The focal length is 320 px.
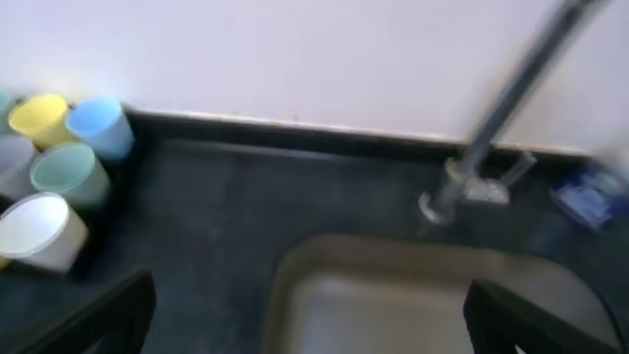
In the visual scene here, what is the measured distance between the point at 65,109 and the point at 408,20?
48.0cm

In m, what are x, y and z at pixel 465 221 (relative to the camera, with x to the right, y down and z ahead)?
(0.221, 0.060, 0.465)

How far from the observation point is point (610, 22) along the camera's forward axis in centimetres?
32.9

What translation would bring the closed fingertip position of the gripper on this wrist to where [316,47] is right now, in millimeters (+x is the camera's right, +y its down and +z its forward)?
(5, -189, 285)

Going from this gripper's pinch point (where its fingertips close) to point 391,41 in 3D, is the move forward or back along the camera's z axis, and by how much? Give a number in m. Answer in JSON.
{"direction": "forward", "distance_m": 0.269}

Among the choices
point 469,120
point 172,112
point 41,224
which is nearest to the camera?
point 41,224

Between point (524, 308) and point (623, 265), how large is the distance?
51.9cm

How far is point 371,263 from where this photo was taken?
1.437 feet

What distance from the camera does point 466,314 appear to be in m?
0.097

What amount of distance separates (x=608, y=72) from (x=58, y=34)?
2.224 ft

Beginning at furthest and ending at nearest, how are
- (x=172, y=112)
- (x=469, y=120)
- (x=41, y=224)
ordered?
1. (x=172, y=112)
2. (x=469, y=120)
3. (x=41, y=224)

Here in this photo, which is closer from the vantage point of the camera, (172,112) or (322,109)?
(322,109)

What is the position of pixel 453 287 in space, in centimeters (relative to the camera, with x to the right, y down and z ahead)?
(18.4, 14.1, 41.9)

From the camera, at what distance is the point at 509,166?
487 millimetres

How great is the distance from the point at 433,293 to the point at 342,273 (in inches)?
4.72

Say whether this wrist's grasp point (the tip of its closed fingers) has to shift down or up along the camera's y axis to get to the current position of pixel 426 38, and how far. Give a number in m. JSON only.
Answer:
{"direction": "up", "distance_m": 0.190}

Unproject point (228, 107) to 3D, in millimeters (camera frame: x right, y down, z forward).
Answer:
(-127, -110, 487)

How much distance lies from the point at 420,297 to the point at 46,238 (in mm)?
454

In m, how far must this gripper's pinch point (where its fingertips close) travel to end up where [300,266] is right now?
0.347

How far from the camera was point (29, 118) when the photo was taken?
458 mm

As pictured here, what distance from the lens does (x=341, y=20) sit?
1.162 ft

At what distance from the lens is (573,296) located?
1.365ft

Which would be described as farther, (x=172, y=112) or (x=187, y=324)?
(x=172, y=112)

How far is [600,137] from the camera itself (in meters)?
0.454

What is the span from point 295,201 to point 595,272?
417 millimetres

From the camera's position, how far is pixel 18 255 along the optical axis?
34.1 centimetres

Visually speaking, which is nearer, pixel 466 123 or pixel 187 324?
pixel 187 324
